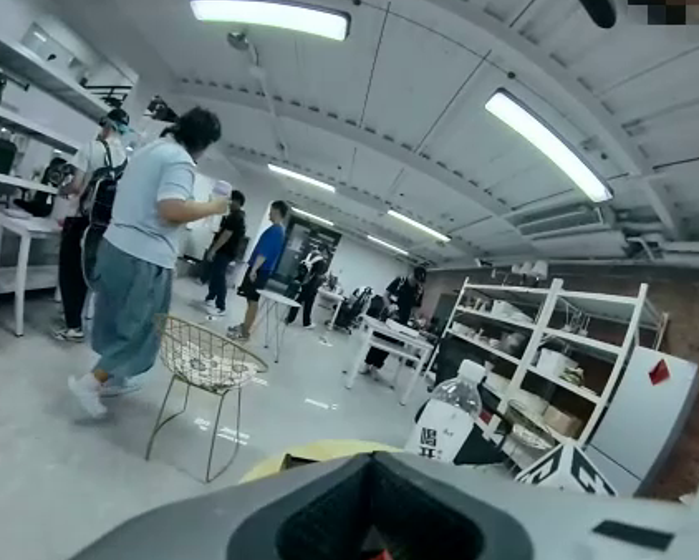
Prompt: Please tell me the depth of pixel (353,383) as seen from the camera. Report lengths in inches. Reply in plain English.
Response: Pixel (353,383) lies at roughly 109.0in from the camera.

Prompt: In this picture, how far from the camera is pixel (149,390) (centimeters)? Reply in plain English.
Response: The range from the camera to pixel (149,390) is 130.5cm.

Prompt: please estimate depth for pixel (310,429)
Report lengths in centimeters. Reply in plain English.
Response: The range from the camera to pixel (310,429) is 160.2cm.

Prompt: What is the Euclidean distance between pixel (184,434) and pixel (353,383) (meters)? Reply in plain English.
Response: As the crow flies, pixel (184,434) to pixel (353,383) is 1.993m.

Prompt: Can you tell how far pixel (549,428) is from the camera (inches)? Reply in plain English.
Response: Pixel (549,428) has a depth from the camera of 61.2in.

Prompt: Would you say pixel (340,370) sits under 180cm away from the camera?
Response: No.

